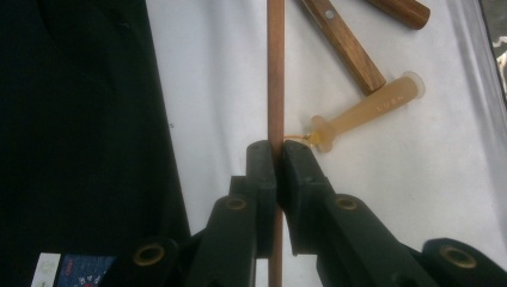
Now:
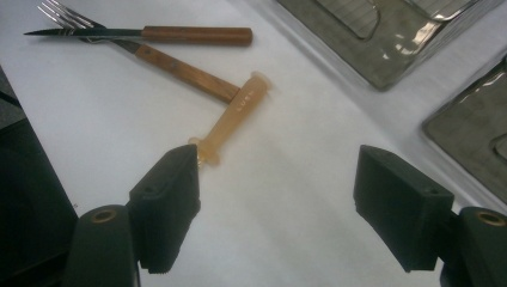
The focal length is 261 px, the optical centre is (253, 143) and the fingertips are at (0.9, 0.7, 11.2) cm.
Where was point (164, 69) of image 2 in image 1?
[315, 15]
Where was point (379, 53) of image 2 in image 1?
out of view
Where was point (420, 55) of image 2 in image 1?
out of view
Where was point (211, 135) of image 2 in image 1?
[335, 121]
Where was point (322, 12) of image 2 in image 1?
out of view
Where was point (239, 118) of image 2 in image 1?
[372, 116]
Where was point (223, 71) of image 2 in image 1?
[374, 47]
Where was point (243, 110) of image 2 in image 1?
[382, 111]
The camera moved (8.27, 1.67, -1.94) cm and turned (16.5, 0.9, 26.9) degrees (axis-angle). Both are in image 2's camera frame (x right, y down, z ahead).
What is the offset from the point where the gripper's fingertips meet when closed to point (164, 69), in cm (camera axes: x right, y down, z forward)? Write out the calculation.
In image 1: (315, 15)
Lens distortion: small
With the camera's turn undone = (315, 15) rotated by (-16.5, -0.9, -26.9) degrees = (263, 85)
Disparity in x = 263 - 164 = 99 px
Pixels from centre = 263 - 253 = 10 px
Depth = (focal length * move right - pixels from centre * move ahead) / disparity = (261 * 8.27 - 10 * (-1.94)) / 99 = (2158.47 - (-19.4)) / 99 = 2177.87 / 99 = 22.0 cm
Right of the camera = (x - centre x) * depth / focal length = (164 - 253) * 22.0 / 261 = -7.5 cm
Down from the camera = (y - centre y) * depth / focal length = (69 - 143) * 22.0 / 261 = -6.2 cm
Offset = (right, down, depth) - fingertips = (-7.5, -6.2, 22.0) - (0.9, 0.7, 11.2) = (-8.4, -6.9, 10.8) cm
Would closing now pinch that exact spot? no
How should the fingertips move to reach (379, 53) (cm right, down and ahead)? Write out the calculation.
In image 1: out of view, so can't triangulate
Depth by eye ≈ 19.1 cm
Right of the camera = (x - centre x) * depth / focal length = (379 - 253) * 19.1 / 261 = 9.2 cm
Down from the camera = (y - centre y) * depth / focal length = (53 - 143) * 19.1 / 261 = -6.6 cm
Offset = (right, down, depth) - fingertips = (9.2, -6.6, 19.1) - (0.9, 0.7, 11.2) = (8.3, -7.3, 7.9) cm
Would closing now pinch that exact spot? no
